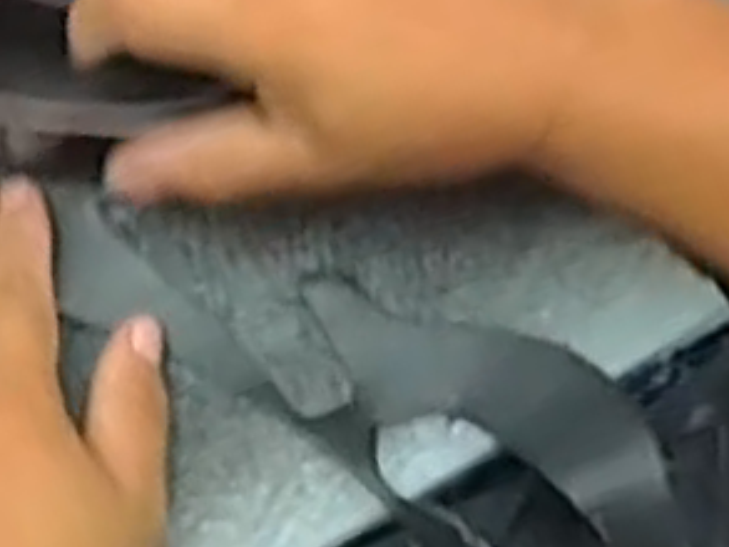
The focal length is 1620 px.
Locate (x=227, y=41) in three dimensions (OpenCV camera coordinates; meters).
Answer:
(-0.034, -0.059, 0.407)

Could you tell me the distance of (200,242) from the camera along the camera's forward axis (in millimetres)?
477

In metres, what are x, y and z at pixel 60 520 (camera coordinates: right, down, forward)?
(-0.077, 0.063, 0.413)

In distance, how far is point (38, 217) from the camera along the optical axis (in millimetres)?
461

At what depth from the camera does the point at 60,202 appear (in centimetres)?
47.1

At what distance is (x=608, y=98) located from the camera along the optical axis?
0.40m

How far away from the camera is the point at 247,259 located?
47.6 centimetres

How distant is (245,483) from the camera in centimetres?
45.9

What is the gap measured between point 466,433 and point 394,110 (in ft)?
0.34

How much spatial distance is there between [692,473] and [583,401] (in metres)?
0.06

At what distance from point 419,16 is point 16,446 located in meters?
0.15

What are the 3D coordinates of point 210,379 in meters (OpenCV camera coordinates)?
(-0.044, 0.030, 0.467)

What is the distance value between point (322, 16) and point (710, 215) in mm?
106

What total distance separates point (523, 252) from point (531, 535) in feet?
0.27

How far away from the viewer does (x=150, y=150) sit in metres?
0.44

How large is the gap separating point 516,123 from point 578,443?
10.3cm

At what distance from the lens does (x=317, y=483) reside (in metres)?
0.46

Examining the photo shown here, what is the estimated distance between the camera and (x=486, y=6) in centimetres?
41.2
